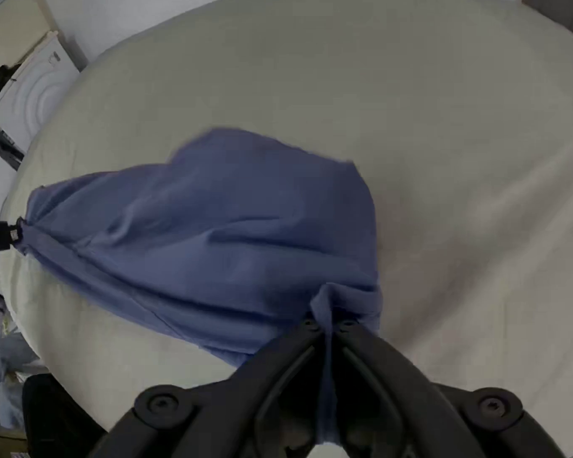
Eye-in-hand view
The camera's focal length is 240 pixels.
Input: Which is at a greater distance from the camera, the spot at (181, 99) or the spot at (509, 257)?
Output: The spot at (181, 99).
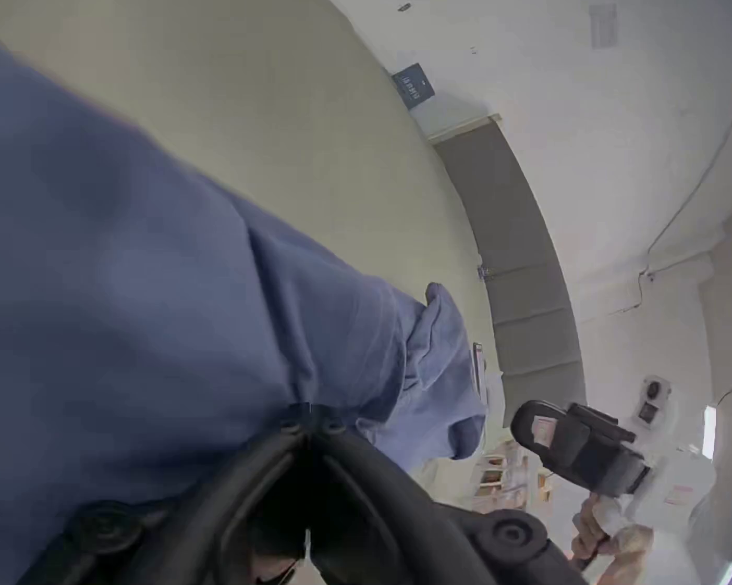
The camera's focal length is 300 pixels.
Input: Which is at a greater distance from the camera, the spot at (324, 101) or the spot at (460, 116)?
Output: The spot at (460, 116).
